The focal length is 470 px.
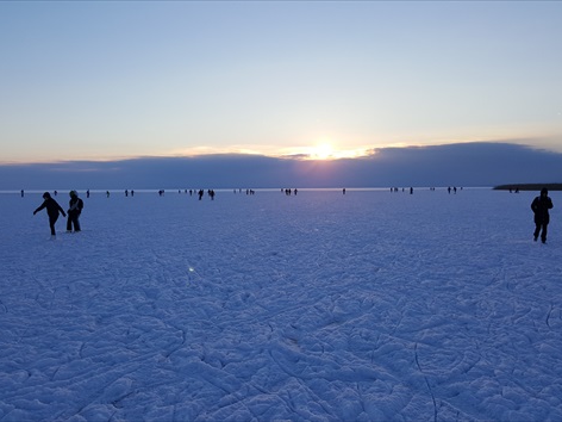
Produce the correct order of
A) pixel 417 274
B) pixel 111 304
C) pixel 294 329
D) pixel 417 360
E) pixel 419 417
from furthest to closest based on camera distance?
pixel 417 274
pixel 111 304
pixel 294 329
pixel 417 360
pixel 419 417

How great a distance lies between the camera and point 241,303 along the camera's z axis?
838 cm

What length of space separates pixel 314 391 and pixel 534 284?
267 inches

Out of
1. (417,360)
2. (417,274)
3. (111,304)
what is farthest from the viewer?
(417,274)

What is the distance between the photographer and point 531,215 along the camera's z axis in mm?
30916

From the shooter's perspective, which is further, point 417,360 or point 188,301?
point 188,301

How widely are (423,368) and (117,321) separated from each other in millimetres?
4549

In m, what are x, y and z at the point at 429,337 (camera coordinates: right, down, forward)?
(2.04, 1.75, 6.66)

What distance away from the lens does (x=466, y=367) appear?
18.6 ft

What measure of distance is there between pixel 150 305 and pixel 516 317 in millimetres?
5981

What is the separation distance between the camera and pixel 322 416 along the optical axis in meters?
4.52

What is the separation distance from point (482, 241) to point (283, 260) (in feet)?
26.0

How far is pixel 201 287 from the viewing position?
31.3 ft

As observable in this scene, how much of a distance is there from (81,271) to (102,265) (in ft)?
2.91

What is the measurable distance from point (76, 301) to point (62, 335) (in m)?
1.91

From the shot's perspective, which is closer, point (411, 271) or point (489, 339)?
point (489, 339)

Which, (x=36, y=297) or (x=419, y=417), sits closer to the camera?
(x=419, y=417)

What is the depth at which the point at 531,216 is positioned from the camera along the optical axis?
98.4 ft

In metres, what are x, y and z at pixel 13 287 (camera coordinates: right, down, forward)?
(-5.50, 1.59, 9.44)

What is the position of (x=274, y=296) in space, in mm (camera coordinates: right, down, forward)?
(-129, 1599, 8874)

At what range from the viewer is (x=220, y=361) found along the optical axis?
5.75 meters

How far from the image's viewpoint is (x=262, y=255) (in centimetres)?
1373

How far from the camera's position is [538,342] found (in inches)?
256
